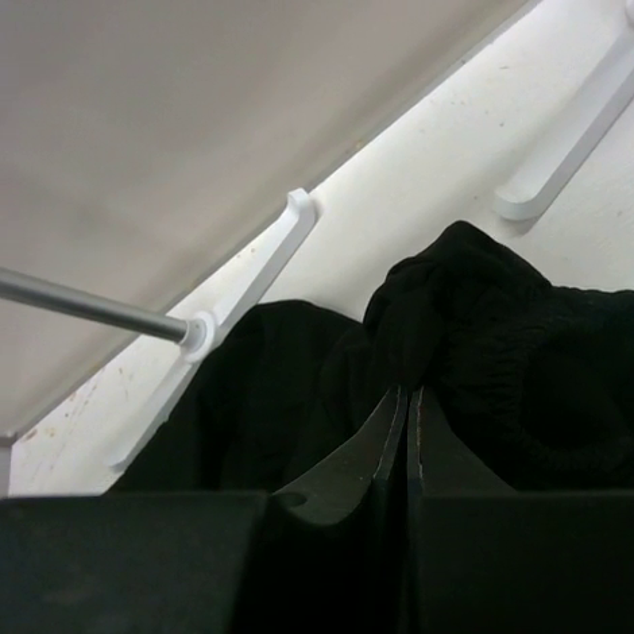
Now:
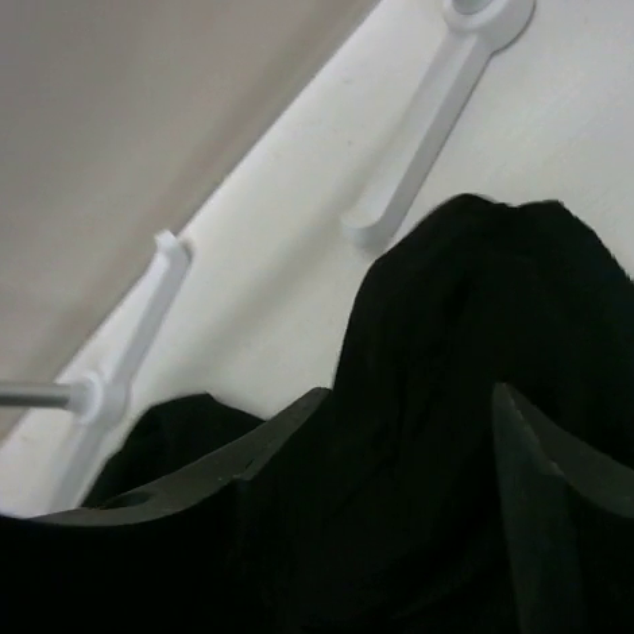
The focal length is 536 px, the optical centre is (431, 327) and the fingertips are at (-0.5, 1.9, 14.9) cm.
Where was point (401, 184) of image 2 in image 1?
[560, 166]
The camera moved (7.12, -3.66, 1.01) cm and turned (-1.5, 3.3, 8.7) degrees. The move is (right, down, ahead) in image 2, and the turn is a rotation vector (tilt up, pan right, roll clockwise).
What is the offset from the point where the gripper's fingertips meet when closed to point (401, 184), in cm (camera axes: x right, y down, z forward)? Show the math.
Same point in image 1: (560, 166)
Lens distortion: small
Corrected for the turn = (560, 166) rotated by (1.5, -3.3, -8.7) degrees = (502, 137)
Shift in x = 502 − 401 = 101 px
Pixels from centre = 502 − 431 = 71 px
Depth = (focal length × move right − pixels from centre × move ahead) / shift = (536 × 7.12 − 71 × 1.01) / 101 = (3816.32 − 71.71) / 101 = 3744.61 / 101 = 37.1 cm
Right of the camera = (x − centre x) × depth / focal length = (401 − 431) × 37.1 / 536 = -2.1 cm
Down from the camera = (y − centre y) × depth / focal length = (184 − 327) × 37.1 / 536 = -9.9 cm
From the fingertips = (right, down, depth) − fingertips = (-2.1, -9.9, 37.1) − (-0.5, 1.9, 14.9) = (-1.6, -11.8, 22.2) cm
Between the fingers? no
